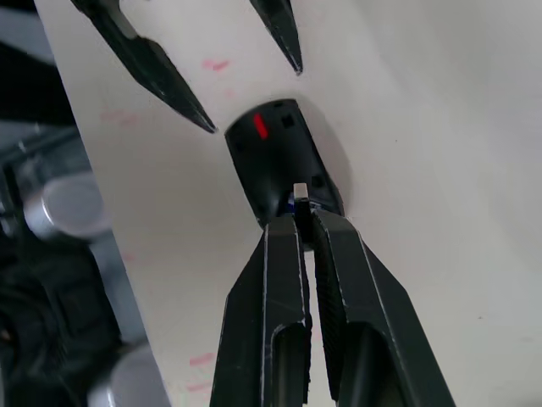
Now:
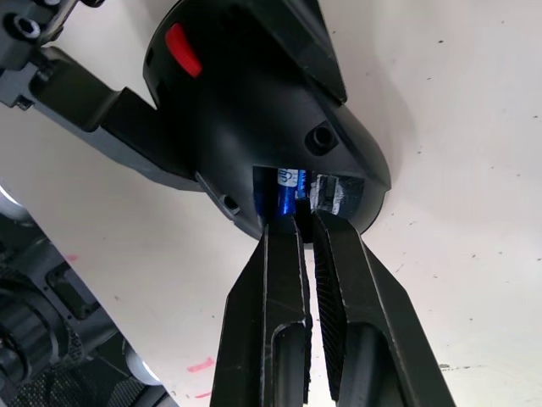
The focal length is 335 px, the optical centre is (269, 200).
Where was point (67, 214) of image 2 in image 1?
[141, 228]
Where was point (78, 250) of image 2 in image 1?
[138, 255]
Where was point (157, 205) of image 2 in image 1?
[211, 231]
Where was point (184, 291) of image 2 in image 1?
[209, 294]
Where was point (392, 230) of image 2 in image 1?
hidden
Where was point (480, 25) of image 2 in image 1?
[398, 170]
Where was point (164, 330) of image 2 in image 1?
[182, 325]
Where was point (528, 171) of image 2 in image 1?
[417, 241]
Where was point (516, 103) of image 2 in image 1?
[412, 207]
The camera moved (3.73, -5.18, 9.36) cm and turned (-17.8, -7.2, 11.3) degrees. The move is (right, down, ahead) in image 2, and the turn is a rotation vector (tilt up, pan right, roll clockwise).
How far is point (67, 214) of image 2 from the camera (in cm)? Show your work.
Same point in image 1: (141, 228)
Lens distortion: small
With the camera's turn undone = (141, 228) rotated by (17.8, 7.2, -11.3) degrees = (184, 144)
Shift in x = 184 - 67 = 117 px
Pixels from centre = 184 - 269 = -85 px
Depth = (focal length * move right - pixels from centre * move ahead) / shift = (335 * 3.73 - (-85) * 9.36) / 117 = (1249.55 - (-795.6)) / 117 = 2045.15 / 117 = 17.5 cm
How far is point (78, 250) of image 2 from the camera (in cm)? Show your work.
Same point in image 1: (138, 255)
Lens distortion: small
With the camera's turn undone = (138, 255) rotated by (17.8, 7.2, -11.3) degrees = (188, 170)
Shift in x = 188 - 78 = 110 px
Pixels from centre = 188 - 269 = -81 px
Depth = (focal length * move right - pixels from centre * move ahead) / shift = (335 * 3.73 - (-81) * 9.36) / 110 = (1249.55 - (-758.16)) / 110 = 2007.71 / 110 = 18.3 cm
